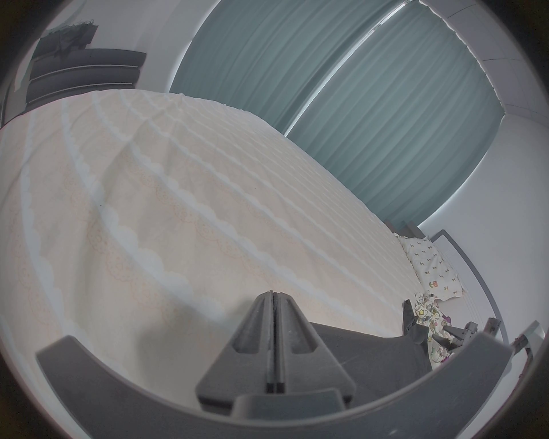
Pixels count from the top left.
What is the Euclidean distance between the point at x=269, y=284 and the point at x=344, y=95 (cm)? Round it. Answer in JSON.
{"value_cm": 151}

What's the camera's distance to the point at x=153, y=258 (cm)? Round it. Answer in JSON.
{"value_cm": 9}

Depth of the point at x=181, y=291 from the viewer (cm)? Round it. Answer in JSON.
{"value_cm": 9}

Is the point at x=292, y=104 more remote from the camera than the point at x=269, y=284? Answer in JSON.
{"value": true}

Can you measure the point at x=292, y=104 to the point at x=263, y=112 (cm)? Round it. Answer in JSON.
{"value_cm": 28}

What's the straight distance from the point at x=181, y=291 over to the point at x=329, y=231 (cm)? Round it. Answer in JSON.
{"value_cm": 29}

